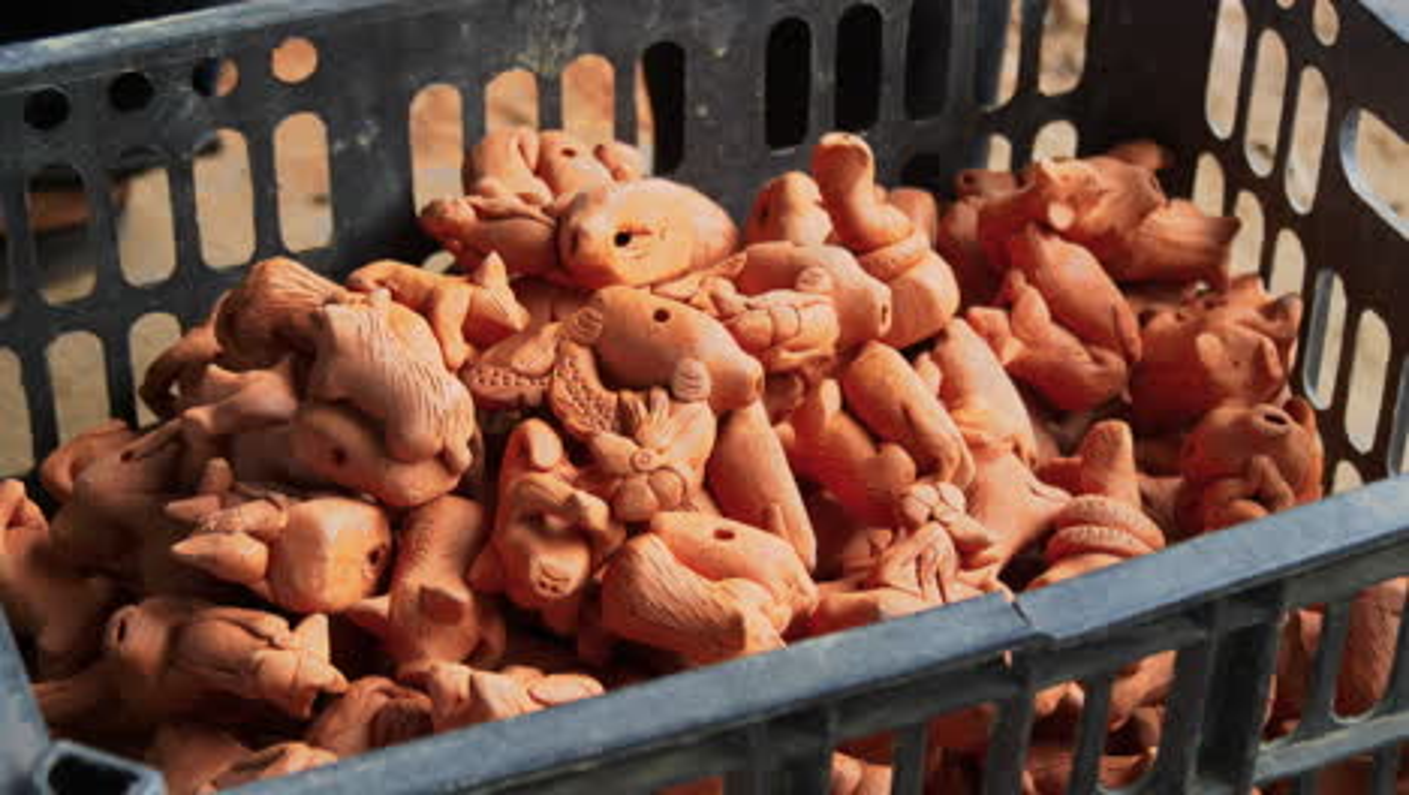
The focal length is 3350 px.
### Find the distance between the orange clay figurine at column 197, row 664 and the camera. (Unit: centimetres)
90.6 cm

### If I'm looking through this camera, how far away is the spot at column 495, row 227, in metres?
1.006 m

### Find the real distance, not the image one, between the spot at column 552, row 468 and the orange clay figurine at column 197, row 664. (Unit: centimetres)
11.0 cm

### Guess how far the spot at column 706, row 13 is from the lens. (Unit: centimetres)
108.4 cm

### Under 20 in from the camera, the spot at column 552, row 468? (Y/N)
N

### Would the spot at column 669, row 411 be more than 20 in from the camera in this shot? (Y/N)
Y

